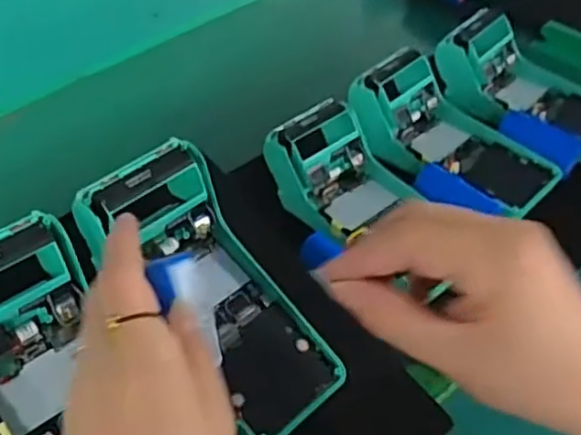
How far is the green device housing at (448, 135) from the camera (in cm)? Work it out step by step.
Opposite edges: (363, 74), (526, 214)
Actual span ≈ 17.9 cm
Span in the image = √((526 − 363)² + (214 − 74)²) = 215 px
Focal length ≈ 650 px
Depth = focal length × actual span ÷ span in the image = 650 × 17.9 ÷ 215 = 54.1 cm
